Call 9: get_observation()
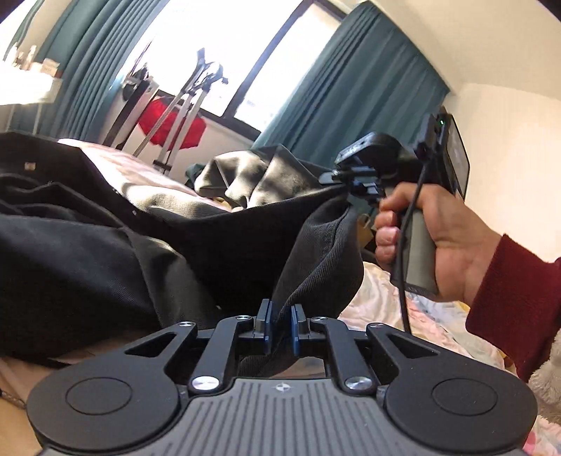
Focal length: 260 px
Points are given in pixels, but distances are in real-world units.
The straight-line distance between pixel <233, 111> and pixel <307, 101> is 1.7 feet.
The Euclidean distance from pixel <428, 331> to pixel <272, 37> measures 6.8 feet.
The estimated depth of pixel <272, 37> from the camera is 4.9 feet.
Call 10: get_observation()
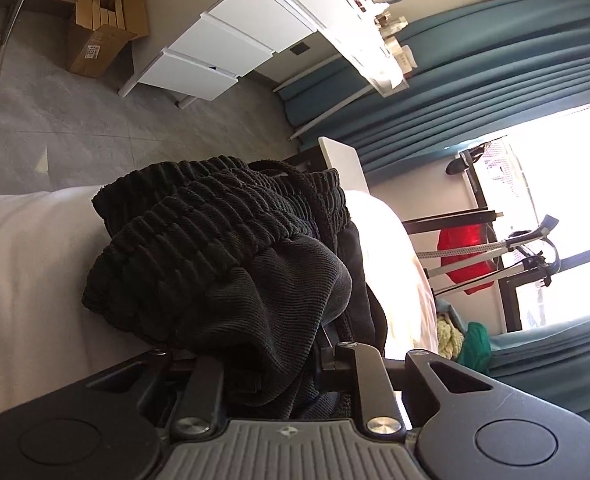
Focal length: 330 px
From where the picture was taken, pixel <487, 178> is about 5.5 feet away.
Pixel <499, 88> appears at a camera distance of 4.4 feet.
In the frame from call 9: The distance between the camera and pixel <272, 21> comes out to 4.7 feet.
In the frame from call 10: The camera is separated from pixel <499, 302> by 5.1 feet.
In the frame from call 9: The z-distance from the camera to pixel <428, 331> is 2.6 feet.
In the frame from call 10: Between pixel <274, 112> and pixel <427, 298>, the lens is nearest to pixel <427, 298>.
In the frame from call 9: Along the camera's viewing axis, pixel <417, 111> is 6.1 feet out.
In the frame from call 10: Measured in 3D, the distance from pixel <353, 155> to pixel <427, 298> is 2.9 feet.
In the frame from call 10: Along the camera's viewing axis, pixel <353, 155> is 4.5 feet out.
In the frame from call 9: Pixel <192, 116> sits 3.4 feet from the camera.
